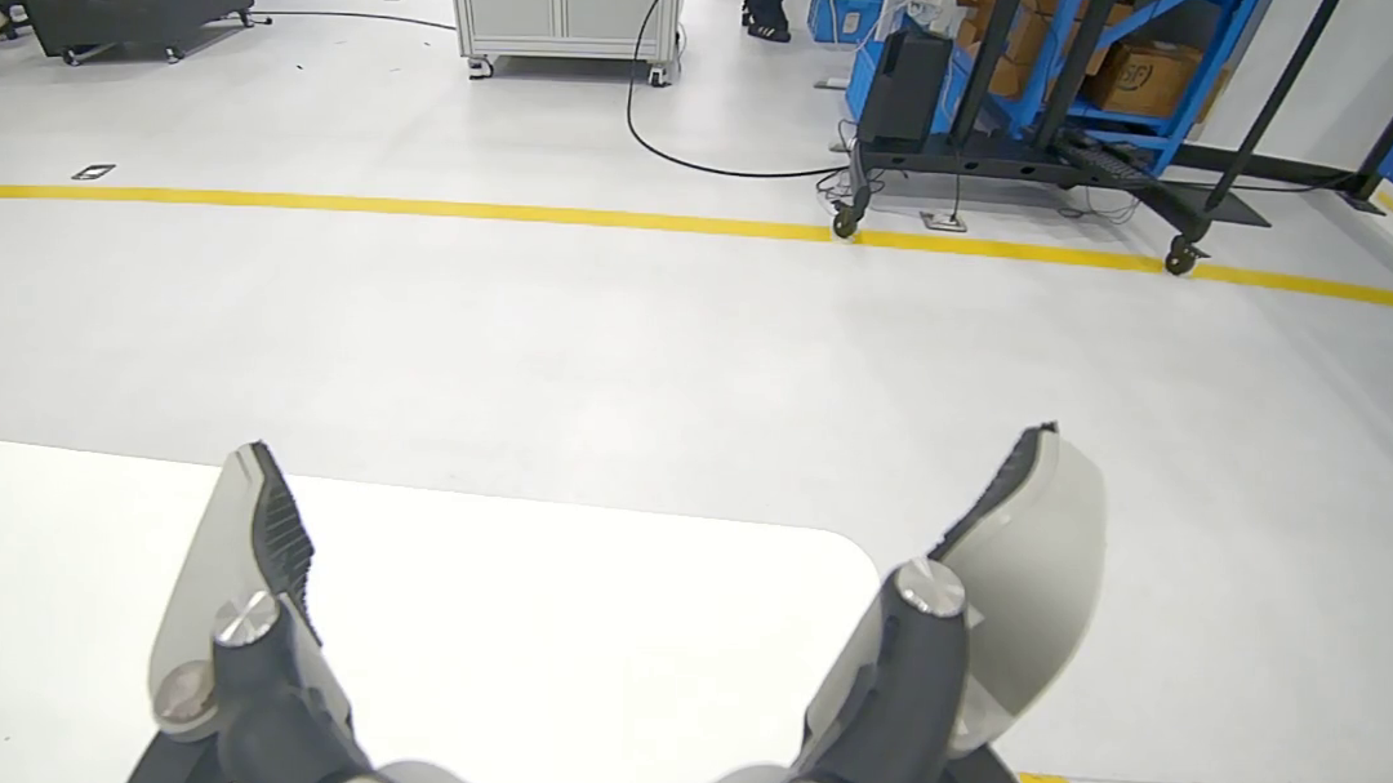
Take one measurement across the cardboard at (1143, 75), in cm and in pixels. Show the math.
Real size ≈ 23.5 cm
Opposite edges: (1137, 115), (1149, 43)
Size in pixels = √((1149 − 1137)² + (115 − 43)²) = 73 px
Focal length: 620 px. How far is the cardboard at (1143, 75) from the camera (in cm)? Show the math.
Distance from the camera = focal length × real size ÷ size in pixels = 620 × 23.5 ÷ 73 = 199.6 cm
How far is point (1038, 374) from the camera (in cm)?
136.5
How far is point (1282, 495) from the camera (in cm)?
112.1
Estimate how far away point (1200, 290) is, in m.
1.63
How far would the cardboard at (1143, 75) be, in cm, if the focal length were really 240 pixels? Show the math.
Distance from the camera = focal length × real size ÷ size in pixels = 240 × 23.5 ÷ 73 = 77.3 cm
